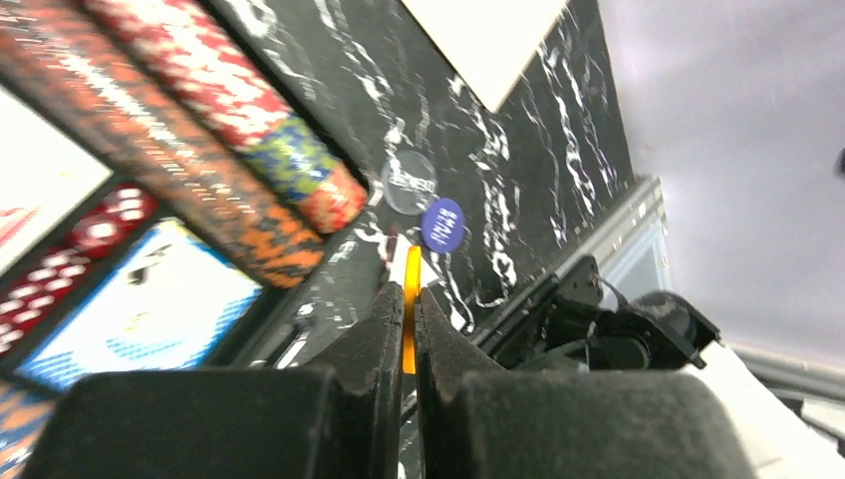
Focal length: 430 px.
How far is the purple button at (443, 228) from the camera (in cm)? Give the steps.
Real span ≈ 4.6 cm
Edge pixels: (443, 199), (443, 252)
Apparent span = 252 − 199 = 53 px
Depth = focal length × real span ÷ apparent span = 430 × 4.6 ÷ 53 = 37.3 cm
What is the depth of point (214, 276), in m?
0.24
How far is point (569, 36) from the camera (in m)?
0.46
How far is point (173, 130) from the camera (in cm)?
20.6
